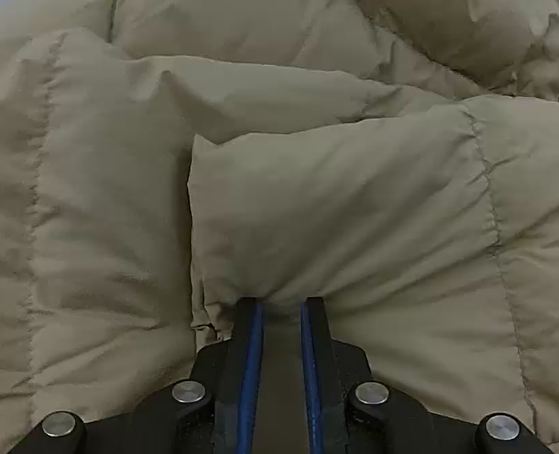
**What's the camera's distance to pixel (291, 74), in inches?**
4.6

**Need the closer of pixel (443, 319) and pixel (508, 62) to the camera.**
pixel (443, 319)

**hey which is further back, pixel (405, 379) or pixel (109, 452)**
pixel (405, 379)

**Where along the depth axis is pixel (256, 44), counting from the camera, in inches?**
4.7

